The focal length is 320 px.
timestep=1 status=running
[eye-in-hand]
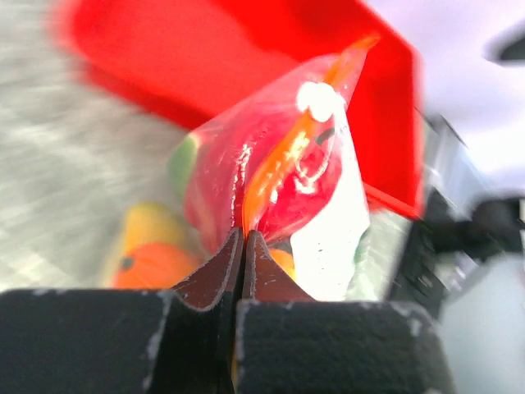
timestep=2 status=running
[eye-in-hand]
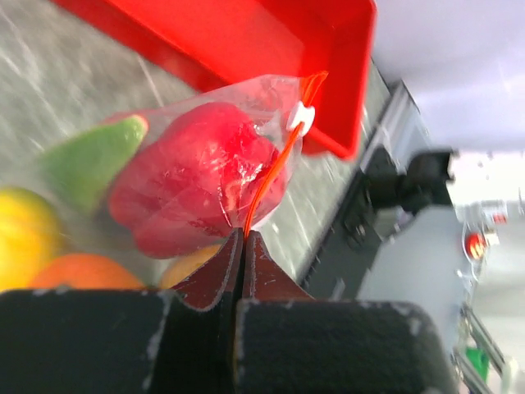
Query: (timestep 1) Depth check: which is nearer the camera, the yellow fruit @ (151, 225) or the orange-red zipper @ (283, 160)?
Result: The orange-red zipper.
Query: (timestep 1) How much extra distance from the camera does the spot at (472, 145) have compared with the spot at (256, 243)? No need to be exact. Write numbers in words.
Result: Fifty-nine centimetres.
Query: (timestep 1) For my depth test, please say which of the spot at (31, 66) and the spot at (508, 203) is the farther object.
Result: The spot at (508, 203).
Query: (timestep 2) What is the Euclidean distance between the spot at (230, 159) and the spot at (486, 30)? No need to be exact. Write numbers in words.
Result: Sixty-four centimetres.
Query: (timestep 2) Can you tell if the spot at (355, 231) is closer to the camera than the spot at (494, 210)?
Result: Yes.
